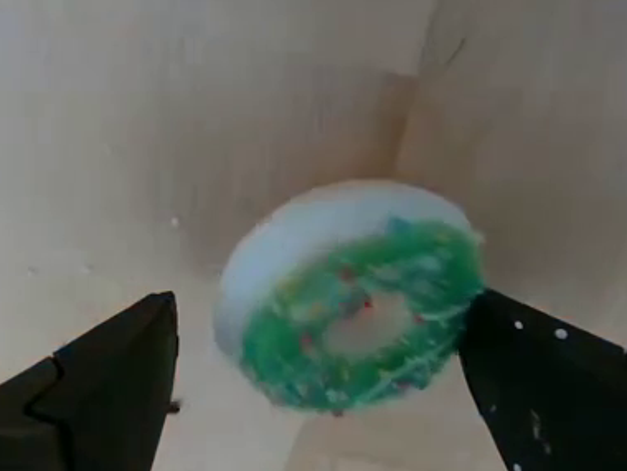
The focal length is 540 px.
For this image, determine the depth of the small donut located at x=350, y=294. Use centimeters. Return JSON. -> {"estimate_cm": 9.1}
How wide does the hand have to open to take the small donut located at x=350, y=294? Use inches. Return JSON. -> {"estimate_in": 1.8}
